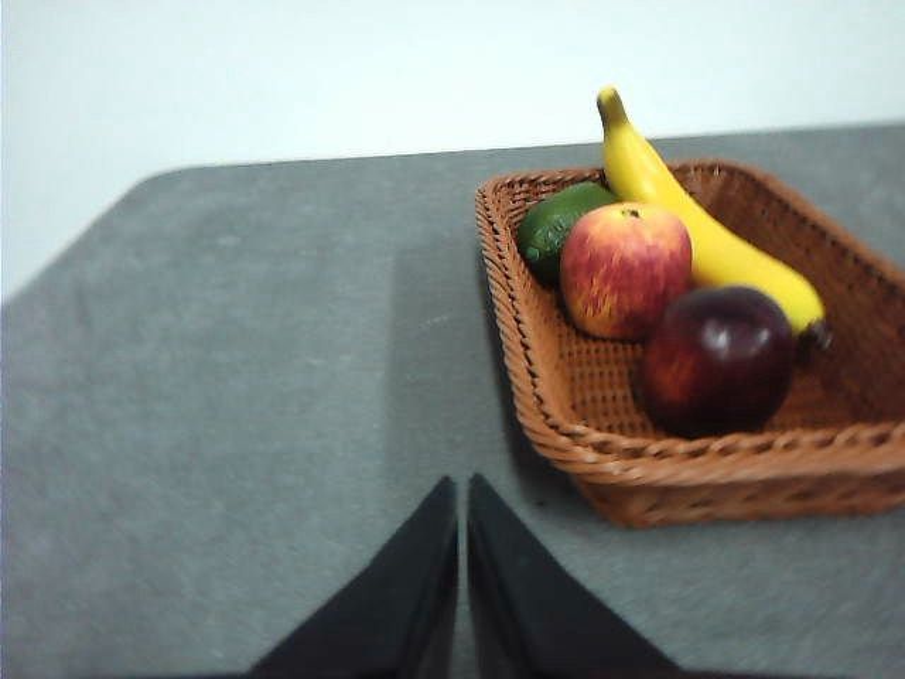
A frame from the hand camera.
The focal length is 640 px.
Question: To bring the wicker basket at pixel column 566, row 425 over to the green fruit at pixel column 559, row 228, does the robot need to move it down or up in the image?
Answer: Up

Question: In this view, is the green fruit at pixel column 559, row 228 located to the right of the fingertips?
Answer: Yes

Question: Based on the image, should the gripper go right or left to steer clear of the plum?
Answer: Left

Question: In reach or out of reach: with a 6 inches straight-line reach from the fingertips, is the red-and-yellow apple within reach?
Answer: No

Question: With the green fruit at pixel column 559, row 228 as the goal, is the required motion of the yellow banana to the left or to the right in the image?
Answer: Left

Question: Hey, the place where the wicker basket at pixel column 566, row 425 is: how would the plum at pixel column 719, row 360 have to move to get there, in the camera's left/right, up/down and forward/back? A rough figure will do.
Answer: Left: 3 inches, down: 1 inch and back: 2 inches

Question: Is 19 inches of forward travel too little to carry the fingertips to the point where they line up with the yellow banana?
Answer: No

